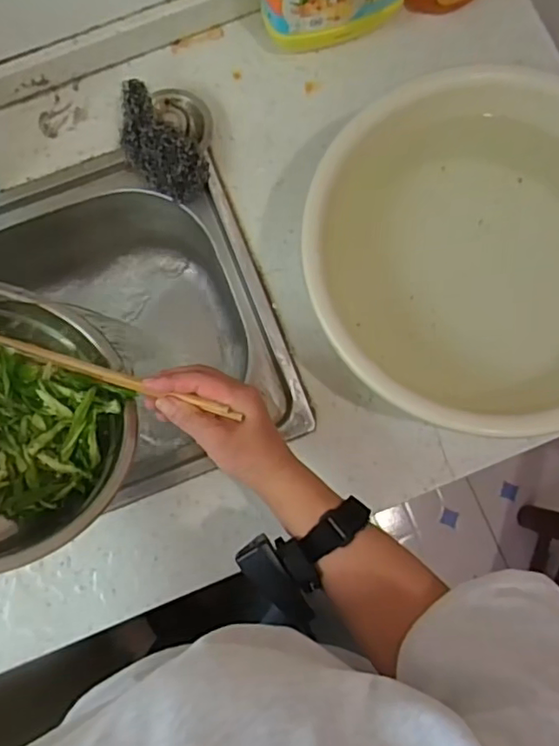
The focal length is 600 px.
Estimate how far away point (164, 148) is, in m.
0.579
